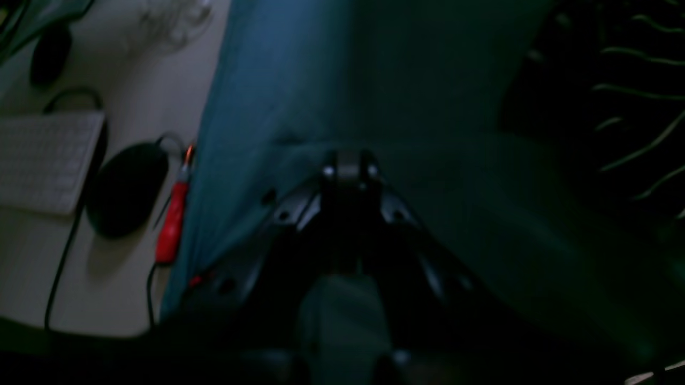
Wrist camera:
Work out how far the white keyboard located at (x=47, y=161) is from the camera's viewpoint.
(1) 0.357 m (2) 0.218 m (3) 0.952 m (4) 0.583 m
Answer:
1
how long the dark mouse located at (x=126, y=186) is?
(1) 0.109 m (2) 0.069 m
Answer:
1
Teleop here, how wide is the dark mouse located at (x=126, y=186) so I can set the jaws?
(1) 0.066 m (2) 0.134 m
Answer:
1
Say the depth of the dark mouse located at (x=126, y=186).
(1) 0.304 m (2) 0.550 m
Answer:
1
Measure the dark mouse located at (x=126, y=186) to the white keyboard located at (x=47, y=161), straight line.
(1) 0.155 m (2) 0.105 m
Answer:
1
